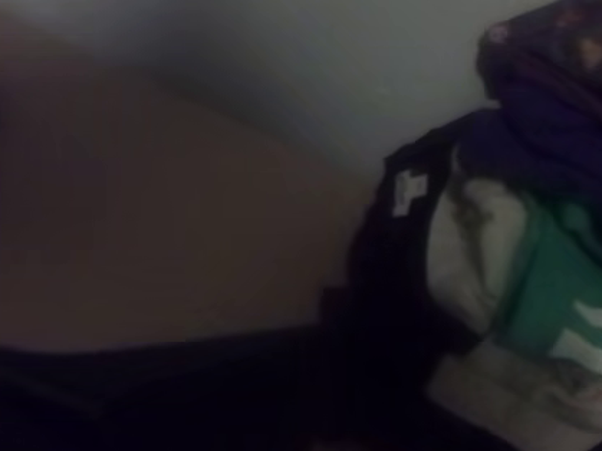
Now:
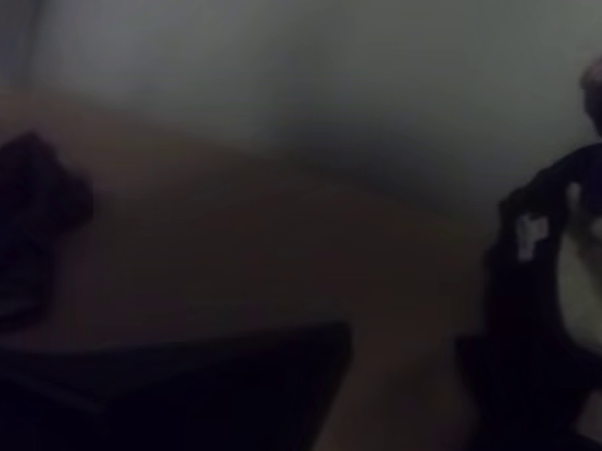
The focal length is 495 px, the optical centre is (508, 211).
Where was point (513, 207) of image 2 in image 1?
[397, 163]
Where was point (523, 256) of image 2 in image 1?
[398, 212]
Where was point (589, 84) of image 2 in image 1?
[486, 44]
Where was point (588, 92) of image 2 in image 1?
[482, 52]
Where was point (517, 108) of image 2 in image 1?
[422, 67]
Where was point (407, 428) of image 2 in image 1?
hidden
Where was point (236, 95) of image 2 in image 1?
[148, 21]
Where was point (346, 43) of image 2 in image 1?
out of view
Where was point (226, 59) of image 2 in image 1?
out of view
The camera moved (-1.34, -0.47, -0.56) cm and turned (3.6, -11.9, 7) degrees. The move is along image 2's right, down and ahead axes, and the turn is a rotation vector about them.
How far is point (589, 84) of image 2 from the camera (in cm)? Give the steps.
Match in image 1: (486, 44)
Lens distortion: too large to triangulate
Depth by eye ≈ 27.0 cm
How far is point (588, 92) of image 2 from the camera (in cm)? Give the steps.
Match in image 1: (482, 52)
Lens distortion: too large to triangulate
Depth by eye ≈ 26.9 cm
